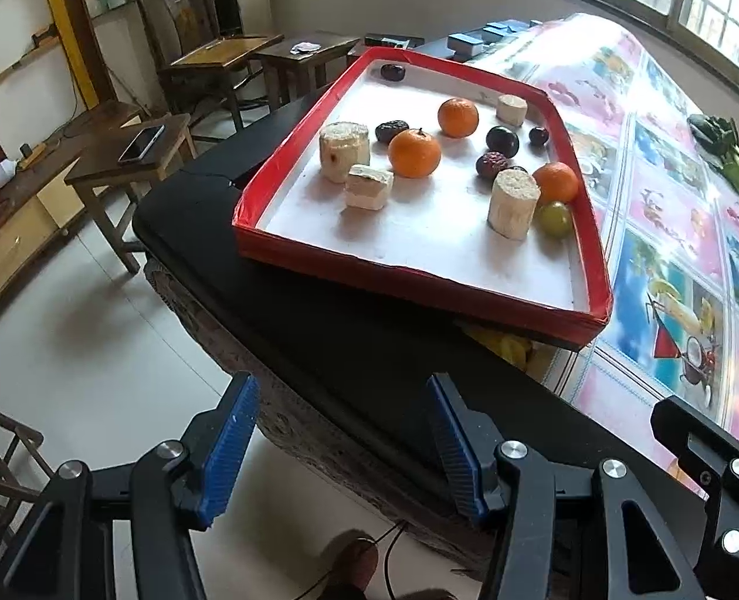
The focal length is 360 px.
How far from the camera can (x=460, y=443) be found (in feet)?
0.275

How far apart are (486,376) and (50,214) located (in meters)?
1.649

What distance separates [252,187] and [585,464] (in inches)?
9.02

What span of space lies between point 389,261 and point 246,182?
133mm

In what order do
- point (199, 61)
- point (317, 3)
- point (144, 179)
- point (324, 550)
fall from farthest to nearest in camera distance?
point (317, 3) > point (199, 61) > point (144, 179) > point (324, 550)

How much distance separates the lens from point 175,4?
3.201ft

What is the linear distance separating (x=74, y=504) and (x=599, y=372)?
0.768ft

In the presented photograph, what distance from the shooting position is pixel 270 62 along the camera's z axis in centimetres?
112.5

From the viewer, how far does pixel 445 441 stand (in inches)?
3.74

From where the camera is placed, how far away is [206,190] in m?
0.237

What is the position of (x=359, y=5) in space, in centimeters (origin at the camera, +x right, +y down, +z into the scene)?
(-1.8, -136.2, 127.3)

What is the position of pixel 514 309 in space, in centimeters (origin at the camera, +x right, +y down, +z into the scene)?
(6.8, 0.5, 16.0)

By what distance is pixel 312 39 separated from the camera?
117.3 cm

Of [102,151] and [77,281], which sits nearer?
[102,151]

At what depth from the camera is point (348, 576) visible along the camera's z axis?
608 millimetres

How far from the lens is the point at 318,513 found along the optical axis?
73.0 centimetres

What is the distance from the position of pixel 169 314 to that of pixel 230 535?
0.683 meters

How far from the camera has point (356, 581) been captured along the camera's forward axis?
60.4 centimetres

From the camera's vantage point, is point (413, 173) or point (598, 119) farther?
point (598, 119)

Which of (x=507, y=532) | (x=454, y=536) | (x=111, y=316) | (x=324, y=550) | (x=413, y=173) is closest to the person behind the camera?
(x=507, y=532)

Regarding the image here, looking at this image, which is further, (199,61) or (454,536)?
(199,61)

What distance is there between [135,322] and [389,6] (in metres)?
1.649

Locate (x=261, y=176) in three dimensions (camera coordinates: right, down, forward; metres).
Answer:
(-0.062, -0.072, 0.195)
